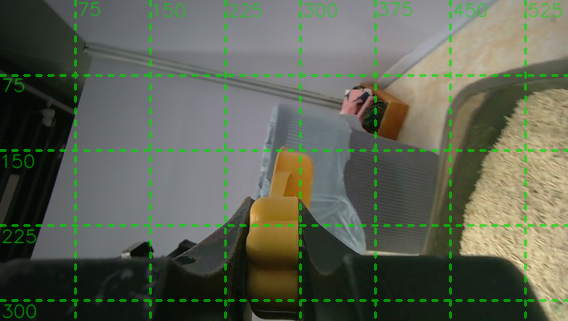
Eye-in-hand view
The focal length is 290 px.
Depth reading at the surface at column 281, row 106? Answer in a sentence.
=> The depth of the surface at column 281, row 106 is 479mm.
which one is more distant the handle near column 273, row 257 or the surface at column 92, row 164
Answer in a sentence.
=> Seen from the camera, of the handle near column 273, row 257 and the surface at column 92, row 164 the further one is the surface at column 92, row 164.
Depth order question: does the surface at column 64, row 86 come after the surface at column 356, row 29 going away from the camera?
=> yes
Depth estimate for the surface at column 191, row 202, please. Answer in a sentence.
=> The distance from the camera to the surface at column 191, row 202 is 953mm.
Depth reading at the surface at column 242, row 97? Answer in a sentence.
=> The image puts the surface at column 242, row 97 at a depth of 1017mm.
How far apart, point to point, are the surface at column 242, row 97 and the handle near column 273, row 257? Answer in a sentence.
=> The 3D distance between the surface at column 242, row 97 and the handle near column 273, row 257 comes to 966mm.
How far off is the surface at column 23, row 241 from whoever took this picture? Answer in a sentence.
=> Measured from the camera, the surface at column 23, row 241 is 2269mm away.
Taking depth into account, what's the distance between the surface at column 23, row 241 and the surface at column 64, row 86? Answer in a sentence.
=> The actual distance between the surface at column 23, row 241 and the surface at column 64, row 86 is close to 1271mm.
